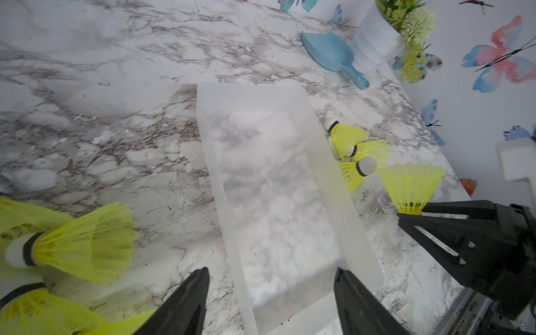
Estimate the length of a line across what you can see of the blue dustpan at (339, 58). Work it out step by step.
True size ≈ 19.1 cm
Edges: (307, 33), (368, 81)
Apparent size = √((368 − 307)² + (81 − 33)²) = 78 px
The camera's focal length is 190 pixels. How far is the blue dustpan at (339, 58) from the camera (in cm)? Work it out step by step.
Depth = focal length × true size ÷ apparent size = 190 × 19.1 ÷ 78 = 46.5 cm
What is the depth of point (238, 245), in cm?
23.4
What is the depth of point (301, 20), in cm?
49.7
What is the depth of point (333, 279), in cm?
26.8
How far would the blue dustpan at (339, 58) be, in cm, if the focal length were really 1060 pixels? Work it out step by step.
Depth = focal length × true size ÷ apparent size = 1060 × 19.1 ÷ 78 = 259.6 cm
